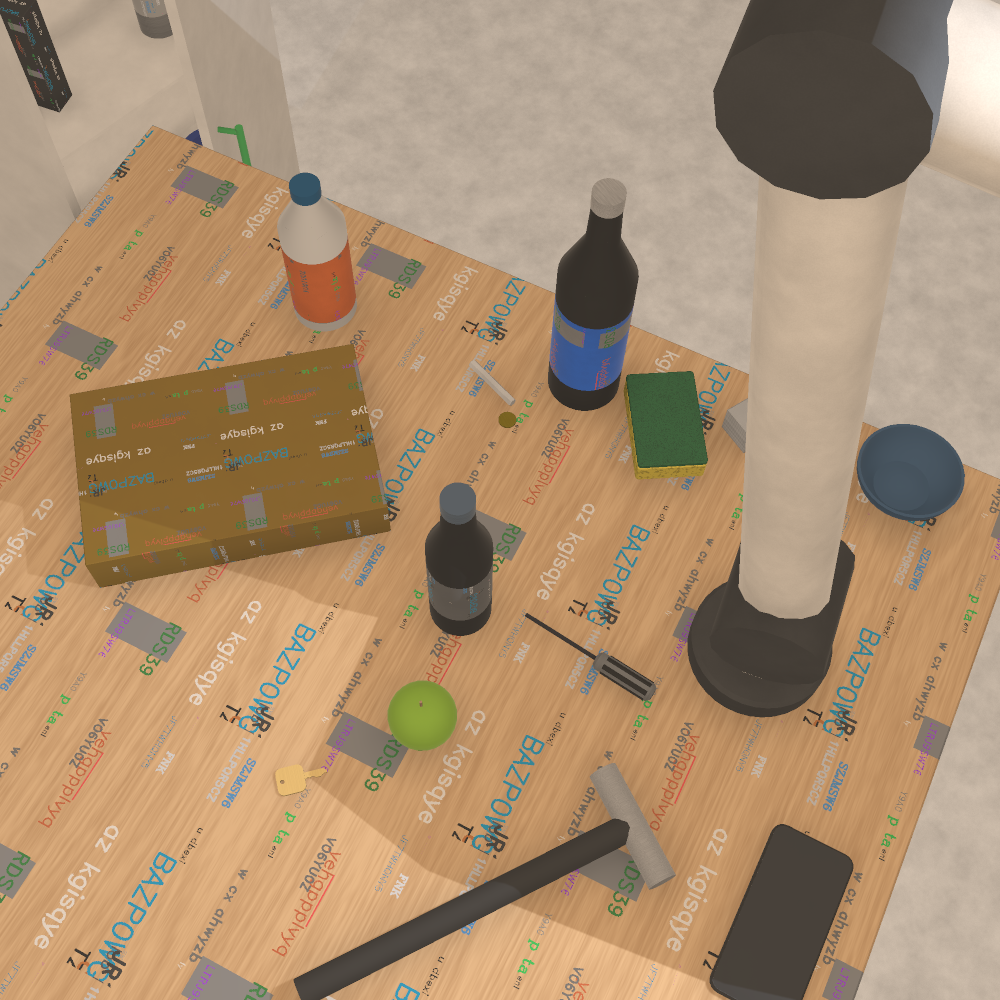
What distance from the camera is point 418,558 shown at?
129.2 centimetres

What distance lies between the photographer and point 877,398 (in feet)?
7.936

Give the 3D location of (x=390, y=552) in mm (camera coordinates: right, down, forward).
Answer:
(-108, 52, 1294)

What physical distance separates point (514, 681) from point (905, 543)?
1.369 ft

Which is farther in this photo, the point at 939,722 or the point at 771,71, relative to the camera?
the point at 939,722

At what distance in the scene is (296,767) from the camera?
3.912 feet

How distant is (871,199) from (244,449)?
2.514ft

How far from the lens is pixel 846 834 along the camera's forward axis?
1176mm

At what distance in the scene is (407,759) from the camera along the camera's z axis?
1.200 meters

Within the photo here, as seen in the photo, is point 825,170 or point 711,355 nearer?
point 825,170

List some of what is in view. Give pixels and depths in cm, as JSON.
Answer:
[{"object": "key", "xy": [294, 779], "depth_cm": 118.7}, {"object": "screwdriver", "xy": [611, 668], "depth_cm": 122.4}]

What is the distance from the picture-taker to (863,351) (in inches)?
30.60

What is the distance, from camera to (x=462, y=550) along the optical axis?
1109mm

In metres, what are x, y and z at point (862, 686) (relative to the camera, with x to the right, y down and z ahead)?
(0.343, 0.176, 1.239)

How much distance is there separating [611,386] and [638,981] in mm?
575

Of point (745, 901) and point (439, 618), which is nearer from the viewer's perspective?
point (745, 901)

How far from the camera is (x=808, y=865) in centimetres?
115.5

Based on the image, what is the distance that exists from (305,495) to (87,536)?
0.207 m
